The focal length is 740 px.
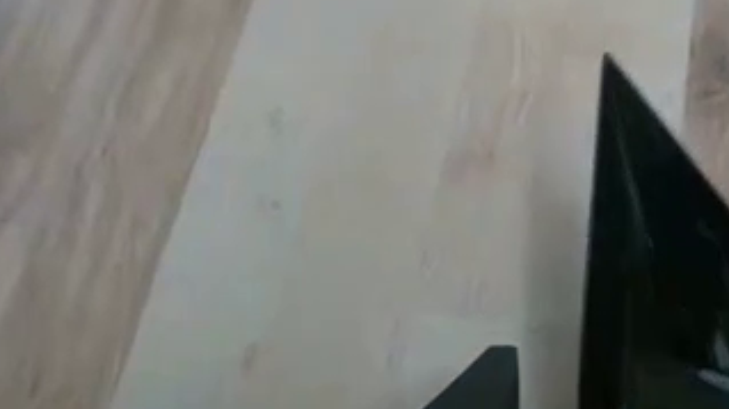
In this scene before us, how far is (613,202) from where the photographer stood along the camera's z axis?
0.117 metres

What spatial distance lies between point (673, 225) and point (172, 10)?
10.2 cm

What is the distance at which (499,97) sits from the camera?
0.466 feet

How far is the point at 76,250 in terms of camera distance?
0.135 meters

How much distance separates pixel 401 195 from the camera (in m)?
0.136

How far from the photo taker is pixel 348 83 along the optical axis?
0.145 m

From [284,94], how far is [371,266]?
3.7 cm

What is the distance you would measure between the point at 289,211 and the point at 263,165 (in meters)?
0.010

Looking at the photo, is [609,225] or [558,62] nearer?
[609,225]

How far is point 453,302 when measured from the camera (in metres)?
0.127

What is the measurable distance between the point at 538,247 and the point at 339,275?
35 mm

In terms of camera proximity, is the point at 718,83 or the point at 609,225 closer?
the point at 609,225

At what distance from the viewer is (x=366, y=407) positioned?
4.79 inches

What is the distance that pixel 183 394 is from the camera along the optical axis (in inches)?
4.91

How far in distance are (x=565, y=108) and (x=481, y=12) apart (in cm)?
2.7

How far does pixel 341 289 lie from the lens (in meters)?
0.130

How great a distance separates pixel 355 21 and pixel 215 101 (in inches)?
1.22

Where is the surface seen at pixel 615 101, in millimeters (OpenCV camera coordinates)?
(43, -18, 123)

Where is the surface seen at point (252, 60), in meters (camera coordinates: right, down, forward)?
(-0.020, -0.027, 0.148)

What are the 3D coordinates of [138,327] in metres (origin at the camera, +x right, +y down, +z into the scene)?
(-0.036, 0.021, 0.129)
